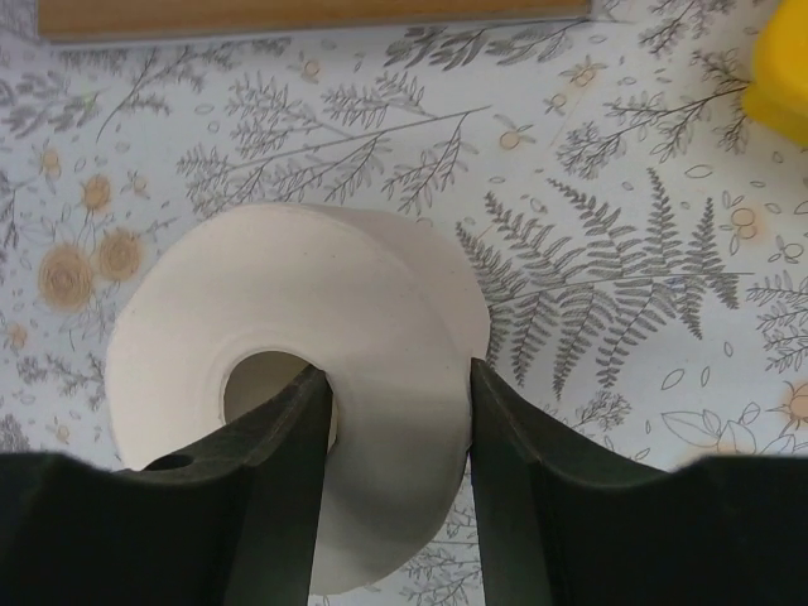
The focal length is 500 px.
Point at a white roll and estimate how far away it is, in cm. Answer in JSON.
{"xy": [360, 293], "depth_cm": 12.6}
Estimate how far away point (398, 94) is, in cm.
24.1
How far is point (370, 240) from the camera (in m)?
0.124
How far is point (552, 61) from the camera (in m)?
0.224
